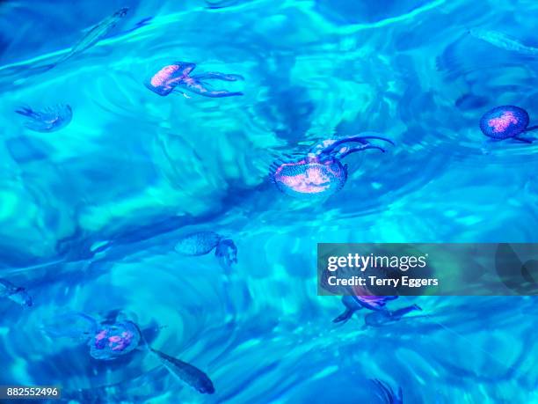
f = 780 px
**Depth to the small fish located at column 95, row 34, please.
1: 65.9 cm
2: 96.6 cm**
1: 65.9 cm

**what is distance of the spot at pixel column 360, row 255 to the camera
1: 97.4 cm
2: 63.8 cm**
2: 63.8 cm

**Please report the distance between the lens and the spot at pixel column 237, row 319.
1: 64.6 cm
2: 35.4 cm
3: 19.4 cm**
1: 64.6 cm

